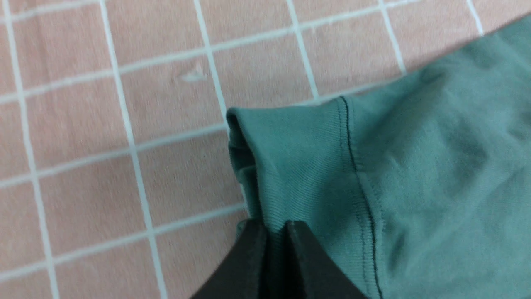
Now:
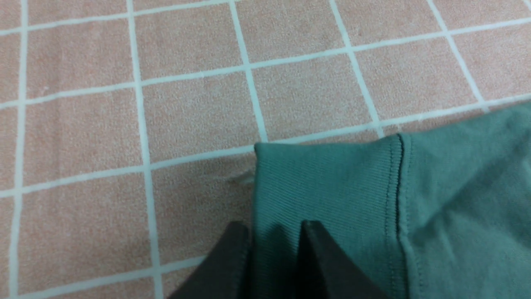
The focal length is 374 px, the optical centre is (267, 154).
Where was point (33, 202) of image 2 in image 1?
[34, 102]
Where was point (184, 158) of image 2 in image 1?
[145, 62]
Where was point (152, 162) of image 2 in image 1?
[119, 66]
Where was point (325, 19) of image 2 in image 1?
out of view
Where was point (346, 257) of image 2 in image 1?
on the gripper
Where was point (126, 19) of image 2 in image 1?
out of view
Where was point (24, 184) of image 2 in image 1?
[24, 88]
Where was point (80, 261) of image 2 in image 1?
[76, 140]
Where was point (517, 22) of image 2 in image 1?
out of view
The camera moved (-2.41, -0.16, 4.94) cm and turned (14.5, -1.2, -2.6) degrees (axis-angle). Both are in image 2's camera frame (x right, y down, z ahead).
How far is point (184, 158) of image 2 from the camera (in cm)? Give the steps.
Same point in image 1: (145, 62)
Lens distortion: small
Without the rotation = (145, 62) rotated by (-14.5, 1.2, 2.6) degrees = (159, 154)
Parallax in x = 159 − 184 = -25 px
Pixels from centre = 159 − 267 = -108 px
Depth = (focal length × move right − pixels from centre × move ahead) / parallax = (374 × (-2.41) − (-108) × 4.94) / (-25) = (-901.34 − (-533.52)) / (-25) = -367.82 / (-25) = 14.7 cm
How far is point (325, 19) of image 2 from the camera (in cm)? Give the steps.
Same point in image 1: out of view, so can't triangulate
Depth ≈ 17.8 cm
